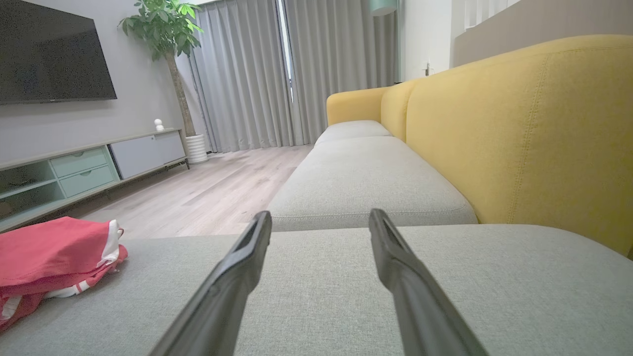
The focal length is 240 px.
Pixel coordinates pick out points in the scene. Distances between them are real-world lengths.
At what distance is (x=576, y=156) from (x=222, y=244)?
68.4cm

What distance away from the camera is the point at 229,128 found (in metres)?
3.853

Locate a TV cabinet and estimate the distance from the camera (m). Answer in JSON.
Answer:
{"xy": [84, 169], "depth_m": 1.799}

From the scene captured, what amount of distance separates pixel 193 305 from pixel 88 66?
303.5cm

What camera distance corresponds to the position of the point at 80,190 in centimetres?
176.1

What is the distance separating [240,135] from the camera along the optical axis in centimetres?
386.0

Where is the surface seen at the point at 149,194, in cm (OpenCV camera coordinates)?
(-147.5, 14.9, 213.2)

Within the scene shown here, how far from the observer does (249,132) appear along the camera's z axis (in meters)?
3.835

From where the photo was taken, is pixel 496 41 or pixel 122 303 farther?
pixel 496 41

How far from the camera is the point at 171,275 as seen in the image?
35.2cm

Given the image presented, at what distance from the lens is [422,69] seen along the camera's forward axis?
7.180ft

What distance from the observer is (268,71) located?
11.665 ft

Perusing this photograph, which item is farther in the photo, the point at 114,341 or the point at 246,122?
the point at 246,122

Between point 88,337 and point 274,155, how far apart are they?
3.018 meters

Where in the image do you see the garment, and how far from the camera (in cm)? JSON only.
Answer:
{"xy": [54, 258], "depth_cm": 31.4}

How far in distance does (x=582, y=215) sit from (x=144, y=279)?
0.820 m

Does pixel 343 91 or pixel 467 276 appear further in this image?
pixel 343 91

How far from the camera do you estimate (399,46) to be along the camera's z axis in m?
3.133

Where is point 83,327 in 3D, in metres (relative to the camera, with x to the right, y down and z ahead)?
(-0.282, 0.180, 0.269)
